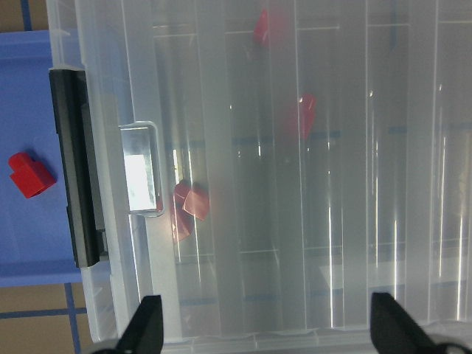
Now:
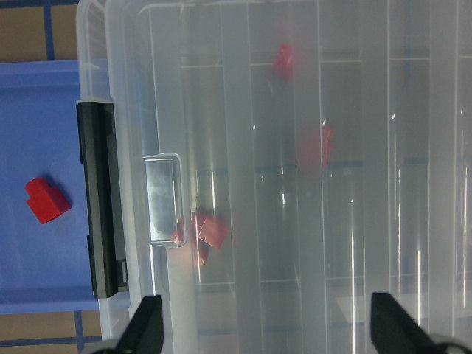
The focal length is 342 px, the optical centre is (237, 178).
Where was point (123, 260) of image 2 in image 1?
[103, 230]
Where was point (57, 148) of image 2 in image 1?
[40, 122]
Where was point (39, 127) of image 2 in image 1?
[20, 100]
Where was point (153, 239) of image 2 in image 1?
[131, 208]
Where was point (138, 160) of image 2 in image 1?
[113, 129]
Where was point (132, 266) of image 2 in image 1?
[111, 237]
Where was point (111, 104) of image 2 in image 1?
[83, 72]
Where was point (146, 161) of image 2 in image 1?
[122, 130]
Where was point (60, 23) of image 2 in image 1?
out of view
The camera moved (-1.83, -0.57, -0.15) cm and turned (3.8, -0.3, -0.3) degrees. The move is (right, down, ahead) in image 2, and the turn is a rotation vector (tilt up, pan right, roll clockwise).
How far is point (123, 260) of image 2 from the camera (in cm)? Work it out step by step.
In image 1: (103, 230)
Lens distortion: small
With the camera's turn undone = (103, 230) rotated by (-3.8, 0.3, 0.3) degrees = (103, 253)
Shift in x = 103 - 123 = -20 px
Pixels from centre = 103 - 237 = -134 px
Depth = (focal length * move right - pixels from centre * move ahead) / shift = (342 * (-1.83) - (-134) * (-0.15)) / (-20) = (-625.86 - 20.1) / (-20) = -645.96 / (-20) = 32.3 cm
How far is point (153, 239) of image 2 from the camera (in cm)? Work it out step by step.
In image 1: (131, 208)
Lens distortion: small
With the camera's turn undone = (131, 208) rotated by (-3.8, 0.3, 0.3) degrees = (132, 230)
Shift in x = 132 - 153 = -21 px
Pixels from centre = 132 - 237 = -105 px
Depth = (focal length * move right - pixels from centre * move ahead) / shift = (342 * (-1.83) - (-105) * (-0.15)) / (-21) = (-625.86 - 15.75) / (-21) = -641.61 / (-21) = 30.6 cm
